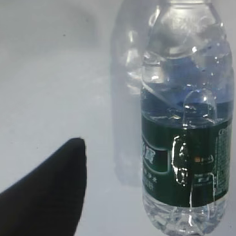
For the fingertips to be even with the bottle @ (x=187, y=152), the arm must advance 5.8 cm.
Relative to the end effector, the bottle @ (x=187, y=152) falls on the right.
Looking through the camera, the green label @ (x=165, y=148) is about 19.0 cm away.
